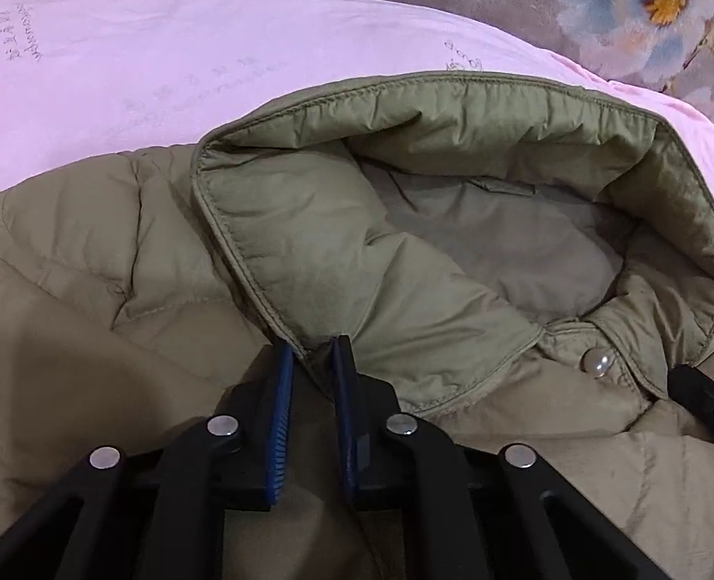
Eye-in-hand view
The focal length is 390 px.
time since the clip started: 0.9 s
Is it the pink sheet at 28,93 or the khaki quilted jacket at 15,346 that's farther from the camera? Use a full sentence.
Seen from the camera, of the pink sheet at 28,93 and the khaki quilted jacket at 15,346 the further one is the pink sheet.
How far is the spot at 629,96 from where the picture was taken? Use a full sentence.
From the lens, the spot at 629,96 is about 0.330 m away.
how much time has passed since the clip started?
0.9 seconds have passed since the clip started.
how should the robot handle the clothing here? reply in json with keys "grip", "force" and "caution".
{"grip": "pinch a fold of fabric at the edge", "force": "gentle", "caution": "lift slowly so the fabric doesn't snag or tear"}
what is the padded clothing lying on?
it's lying on a pink cloth.
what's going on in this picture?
a gripper's two dark jaws are at the collar of an olive-khaki padded jacket laid out on pink fabric.
